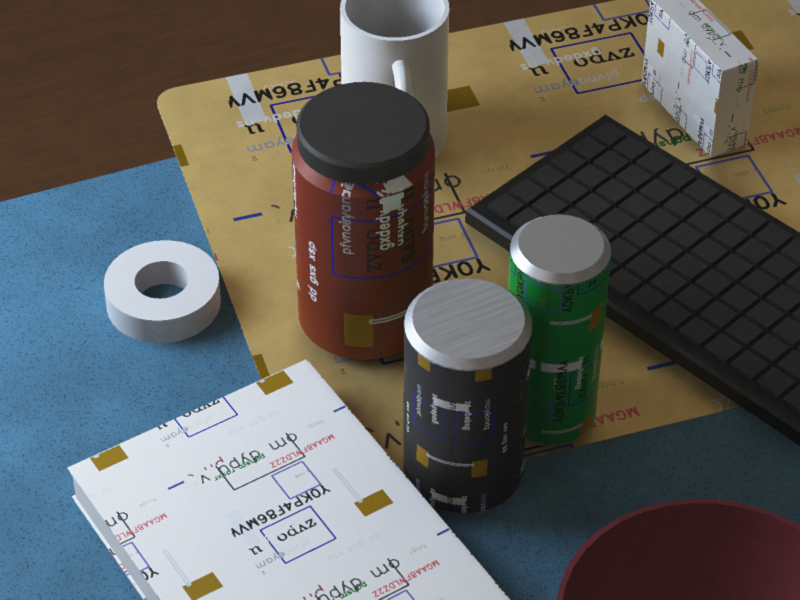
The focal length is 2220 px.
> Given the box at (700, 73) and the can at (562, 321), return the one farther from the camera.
The box.
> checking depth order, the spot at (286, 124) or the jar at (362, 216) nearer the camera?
The jar at (362, 216).
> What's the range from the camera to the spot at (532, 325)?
Approximately 1.17 m.
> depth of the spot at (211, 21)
Approximately 2.98 m.
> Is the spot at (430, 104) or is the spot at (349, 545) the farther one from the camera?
The spot at (430, 104).
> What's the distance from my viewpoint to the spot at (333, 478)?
Approximately 1.19 m.
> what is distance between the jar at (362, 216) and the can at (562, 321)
Approximately 0.12 m.
